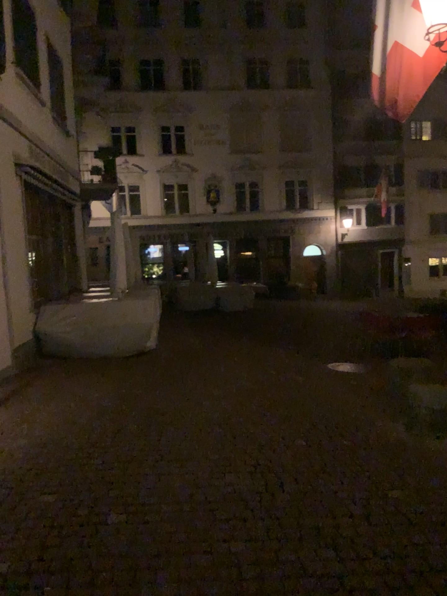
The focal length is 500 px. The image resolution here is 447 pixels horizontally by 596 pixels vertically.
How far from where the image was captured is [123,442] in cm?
414

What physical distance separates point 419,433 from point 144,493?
2402 millimetres

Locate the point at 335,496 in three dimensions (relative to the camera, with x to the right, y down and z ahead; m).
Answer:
(0.72, 1.31, 3.19)

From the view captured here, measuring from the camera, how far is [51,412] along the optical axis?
4.97m

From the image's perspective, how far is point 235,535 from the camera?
107 inches

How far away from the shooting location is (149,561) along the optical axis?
250 centimetres

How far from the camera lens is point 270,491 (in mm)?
3258

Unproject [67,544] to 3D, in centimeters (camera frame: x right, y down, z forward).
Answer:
(-83, 136, 267)

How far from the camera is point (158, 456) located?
385 cm

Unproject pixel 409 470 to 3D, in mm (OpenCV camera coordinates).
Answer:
(1337, 1277, 3559)

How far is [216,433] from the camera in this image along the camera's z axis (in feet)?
14.4

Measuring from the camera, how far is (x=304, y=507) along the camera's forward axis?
3.04m

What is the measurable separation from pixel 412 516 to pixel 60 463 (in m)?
2.46

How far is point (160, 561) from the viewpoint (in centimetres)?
250
